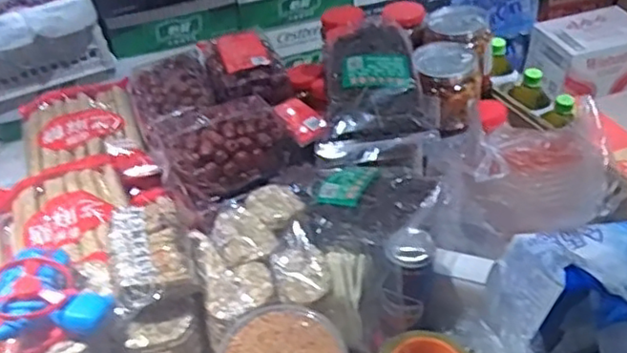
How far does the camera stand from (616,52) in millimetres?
2303

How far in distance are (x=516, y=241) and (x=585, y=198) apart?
0.397 feet

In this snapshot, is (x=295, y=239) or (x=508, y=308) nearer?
(x=295, y=239)

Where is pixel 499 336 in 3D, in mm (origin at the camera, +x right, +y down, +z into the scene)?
(214, 184, 730)

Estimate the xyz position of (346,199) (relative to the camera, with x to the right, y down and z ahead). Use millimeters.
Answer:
(39, 27, 733)

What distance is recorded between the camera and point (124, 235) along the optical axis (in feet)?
1.969

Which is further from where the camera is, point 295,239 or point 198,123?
point 198,123

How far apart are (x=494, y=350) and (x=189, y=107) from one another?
0.521 meters

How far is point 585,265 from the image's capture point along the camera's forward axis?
72.4 centimetres

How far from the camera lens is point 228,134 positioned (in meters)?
0.831

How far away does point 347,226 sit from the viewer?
0.717 metres

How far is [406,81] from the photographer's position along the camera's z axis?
0.835 metres

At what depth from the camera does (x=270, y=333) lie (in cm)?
57.5

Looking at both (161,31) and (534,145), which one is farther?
(161,31)

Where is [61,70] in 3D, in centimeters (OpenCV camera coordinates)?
(-71.5, -30.2, 179.9)

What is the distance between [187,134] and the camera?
0.828m

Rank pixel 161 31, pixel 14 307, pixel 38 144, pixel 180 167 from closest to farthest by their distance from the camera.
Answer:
pixel 14 307 < pixel 180 167 < pixel 38 144 < pixel 161 31

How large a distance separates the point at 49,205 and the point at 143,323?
12.24 inches

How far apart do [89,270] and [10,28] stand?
1270 mm

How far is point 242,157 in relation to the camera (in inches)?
32.24

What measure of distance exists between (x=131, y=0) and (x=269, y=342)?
1442 mm

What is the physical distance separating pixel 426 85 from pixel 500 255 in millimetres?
270

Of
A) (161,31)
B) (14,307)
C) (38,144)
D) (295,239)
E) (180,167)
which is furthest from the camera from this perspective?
(161,31)
